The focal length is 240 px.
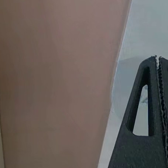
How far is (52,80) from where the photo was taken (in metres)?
0.44

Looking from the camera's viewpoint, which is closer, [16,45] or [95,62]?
[95,62]

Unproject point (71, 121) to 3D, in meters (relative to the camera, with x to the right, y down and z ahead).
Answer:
(-0.020, 0.067, 0.449)

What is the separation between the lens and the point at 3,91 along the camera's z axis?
565 millimetres

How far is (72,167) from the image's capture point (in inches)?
19.91

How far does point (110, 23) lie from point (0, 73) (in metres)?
0.31

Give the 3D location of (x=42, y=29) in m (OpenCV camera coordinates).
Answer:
(-0.065, -0.089, 0.405)

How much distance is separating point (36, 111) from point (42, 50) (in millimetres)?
142

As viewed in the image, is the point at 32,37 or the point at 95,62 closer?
the point at 95,62

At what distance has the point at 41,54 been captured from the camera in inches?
16.93

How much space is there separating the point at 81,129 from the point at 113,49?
0.588 ft

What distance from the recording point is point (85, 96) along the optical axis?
40.1 cm

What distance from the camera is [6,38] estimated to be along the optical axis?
48.0 cm

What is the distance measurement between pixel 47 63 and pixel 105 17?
155 millimetres

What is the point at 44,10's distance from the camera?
0.38 metres

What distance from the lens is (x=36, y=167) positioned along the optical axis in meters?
0.61

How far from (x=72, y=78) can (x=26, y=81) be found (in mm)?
126

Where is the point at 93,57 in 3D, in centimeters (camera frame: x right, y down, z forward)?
(1.5, -4.0, 35.6)

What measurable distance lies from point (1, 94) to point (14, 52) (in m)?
0.14

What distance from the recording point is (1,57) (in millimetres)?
516
